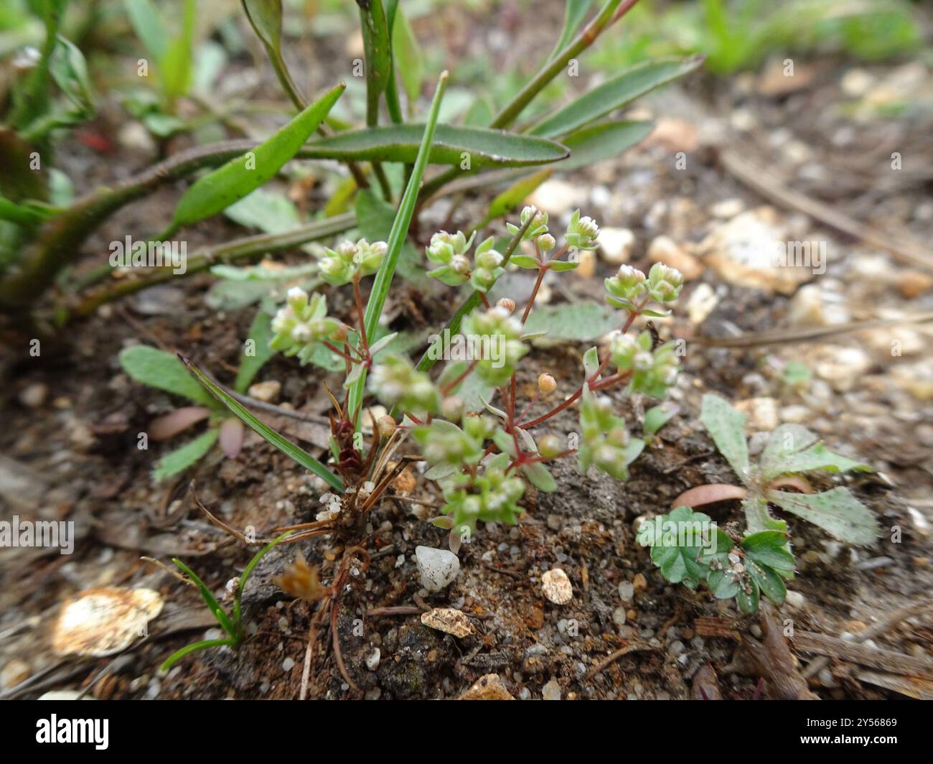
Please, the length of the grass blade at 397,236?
1.4 inches
